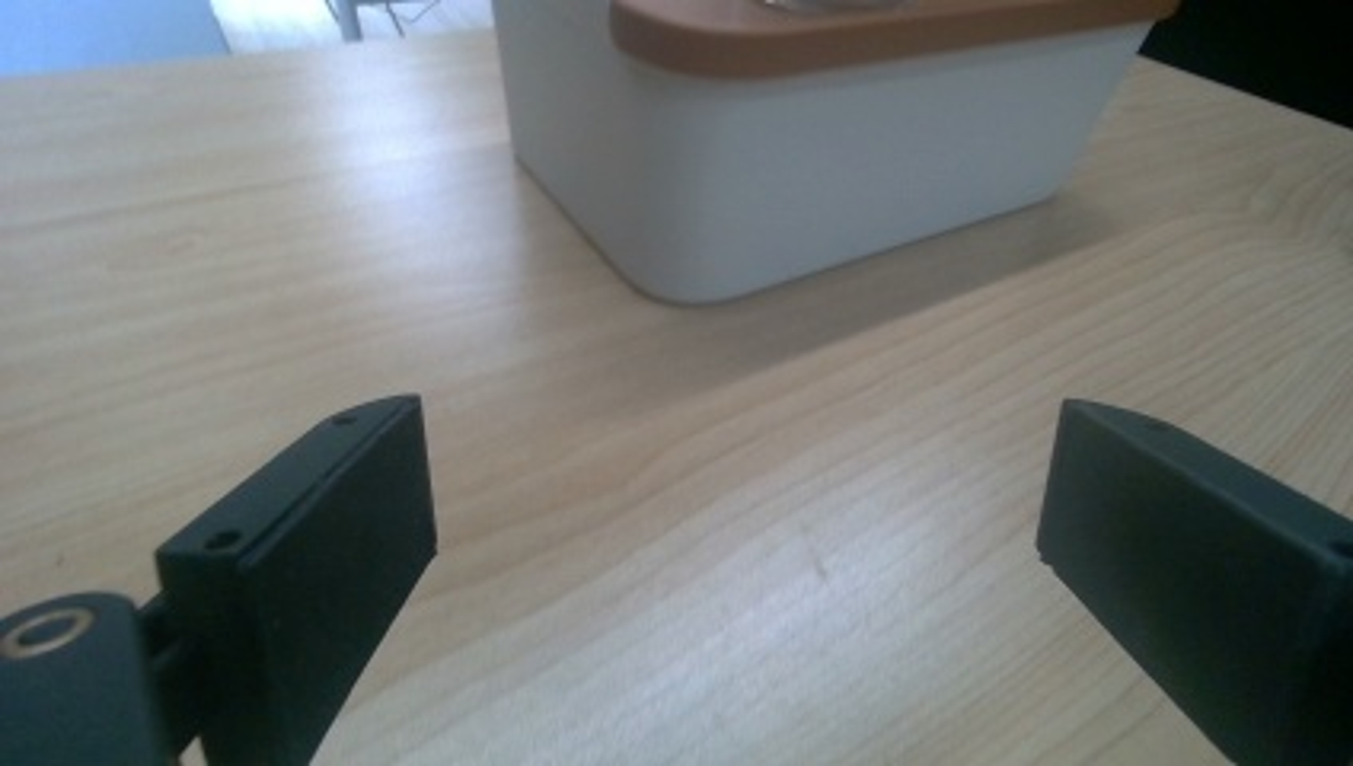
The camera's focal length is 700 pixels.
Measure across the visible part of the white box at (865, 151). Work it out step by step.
Physical span ≈ 25.6 cm
Edges: (515, 151), (1080, 151)
Apparent span = 1080 - 515 = 565 px
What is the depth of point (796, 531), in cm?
18.6
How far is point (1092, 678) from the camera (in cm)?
16.1
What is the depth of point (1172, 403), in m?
0.234
